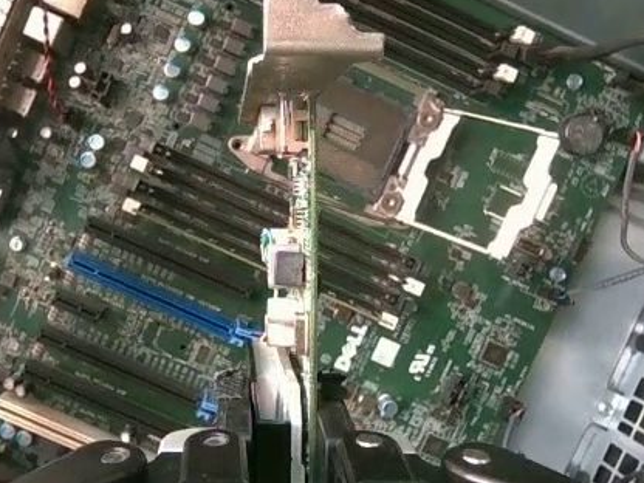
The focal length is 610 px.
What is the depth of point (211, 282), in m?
0.310
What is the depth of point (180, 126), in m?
0.312
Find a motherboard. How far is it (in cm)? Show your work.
Position in the image: (469, 166)
Endpoints: (3, 126), (542, 339)
Span in the image = sqrt((542 - 3)^2 + (339 - 126)^2) = 580 px
Physical span: about 29.8 cm
Distance = focal length * physical span / span in the image = 610 * 29.8 / 580 = 31.3 cm
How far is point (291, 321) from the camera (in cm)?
14.8
